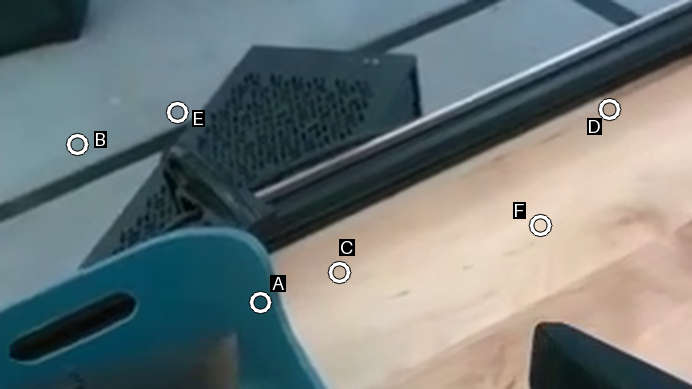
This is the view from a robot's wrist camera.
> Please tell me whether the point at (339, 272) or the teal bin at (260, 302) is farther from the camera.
the point at (339, 272)
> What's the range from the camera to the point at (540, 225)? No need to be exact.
approx. 35 cm
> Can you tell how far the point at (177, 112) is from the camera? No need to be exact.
approx. 203 cm
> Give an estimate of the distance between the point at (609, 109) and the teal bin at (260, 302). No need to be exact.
approx. 23 cm
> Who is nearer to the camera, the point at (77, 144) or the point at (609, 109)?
the point at (609, 109)
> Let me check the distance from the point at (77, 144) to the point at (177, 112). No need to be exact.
approx. 28 cm
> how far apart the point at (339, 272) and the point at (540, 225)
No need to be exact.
approx. 10 cm
